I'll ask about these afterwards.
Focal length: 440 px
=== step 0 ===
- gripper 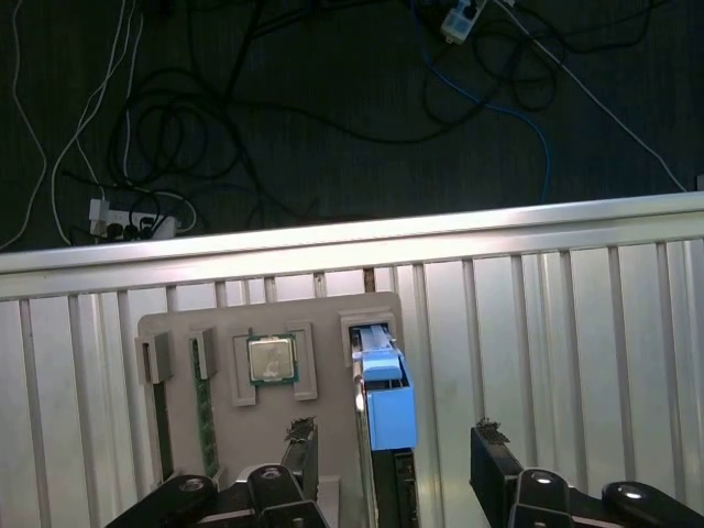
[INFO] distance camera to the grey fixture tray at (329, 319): 34.0 centimeters
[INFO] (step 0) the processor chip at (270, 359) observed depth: 32.7 centimeters
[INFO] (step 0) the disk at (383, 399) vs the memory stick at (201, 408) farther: the memory stick
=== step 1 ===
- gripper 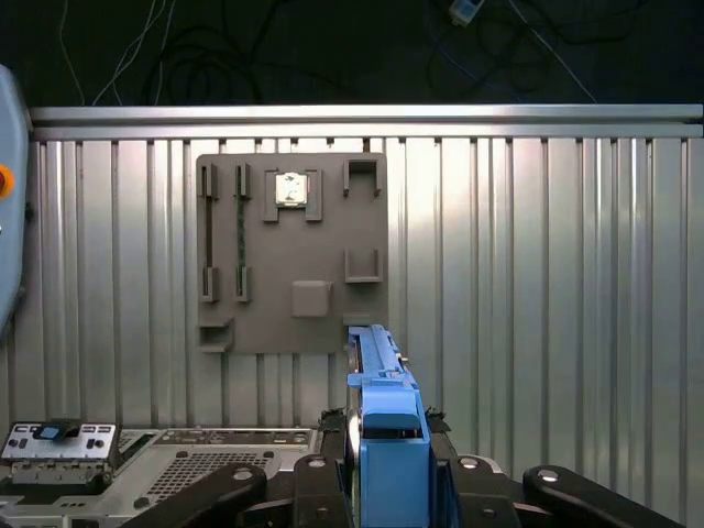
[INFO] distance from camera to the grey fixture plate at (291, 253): 47.3 centimeters
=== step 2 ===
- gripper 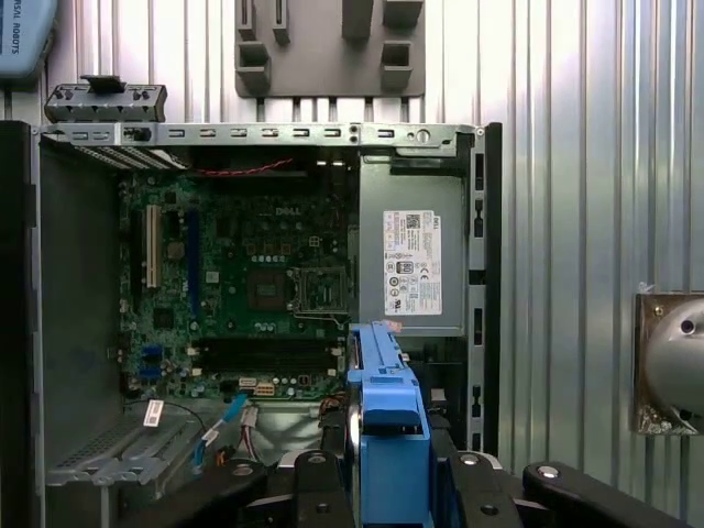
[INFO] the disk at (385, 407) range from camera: 13.1 centimeters
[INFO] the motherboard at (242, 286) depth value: 46.2 centimeters
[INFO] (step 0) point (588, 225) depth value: 34.9 centimeters
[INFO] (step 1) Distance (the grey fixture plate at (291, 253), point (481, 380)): 25.2 centimeters
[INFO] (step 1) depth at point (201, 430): 46.1 centimeters
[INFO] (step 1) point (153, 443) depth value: 42.9 centimeters
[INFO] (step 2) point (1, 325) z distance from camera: 30.5 centimeters
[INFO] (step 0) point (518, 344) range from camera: 34.9 centimeters
